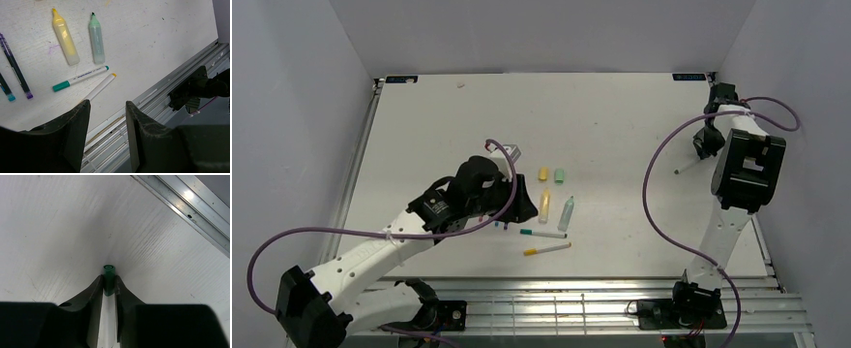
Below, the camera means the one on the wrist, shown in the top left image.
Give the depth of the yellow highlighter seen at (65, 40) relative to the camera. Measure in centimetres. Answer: 25.8
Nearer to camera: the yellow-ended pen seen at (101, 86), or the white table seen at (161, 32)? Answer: yellow-ended pen
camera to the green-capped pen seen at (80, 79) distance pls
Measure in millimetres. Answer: 282
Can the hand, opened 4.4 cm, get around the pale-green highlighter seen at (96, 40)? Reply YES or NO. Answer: YES
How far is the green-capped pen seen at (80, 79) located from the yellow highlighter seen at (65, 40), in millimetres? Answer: 77
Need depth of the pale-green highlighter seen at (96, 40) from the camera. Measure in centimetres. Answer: 28.8
